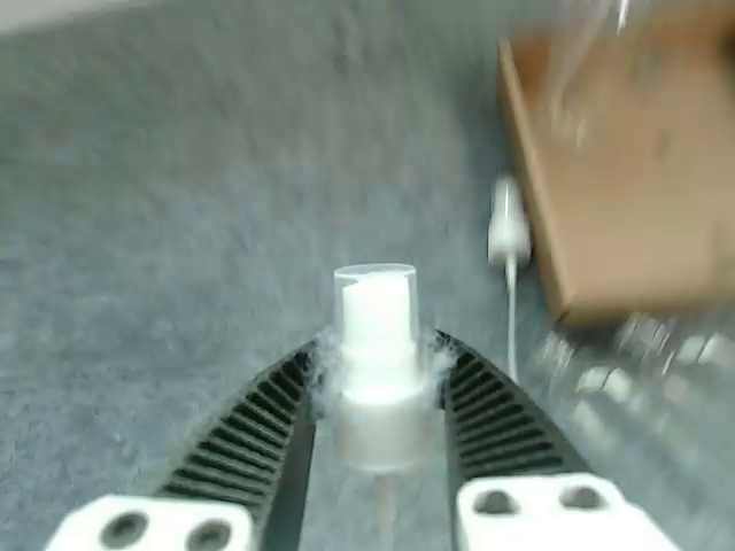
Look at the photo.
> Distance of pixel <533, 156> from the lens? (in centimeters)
26.2
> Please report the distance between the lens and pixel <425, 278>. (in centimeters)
29.4
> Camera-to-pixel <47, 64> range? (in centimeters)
39.3
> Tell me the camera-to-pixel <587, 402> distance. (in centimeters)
26.2
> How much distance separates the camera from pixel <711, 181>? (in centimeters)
28.0
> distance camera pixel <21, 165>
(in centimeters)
36.9
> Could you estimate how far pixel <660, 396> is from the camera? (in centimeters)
25.8
